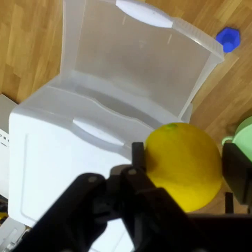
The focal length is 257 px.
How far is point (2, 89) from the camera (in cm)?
80.4
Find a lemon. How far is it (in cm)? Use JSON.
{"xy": [183, 166], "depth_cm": 15.9}
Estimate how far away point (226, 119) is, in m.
0.632
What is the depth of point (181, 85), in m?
0.463
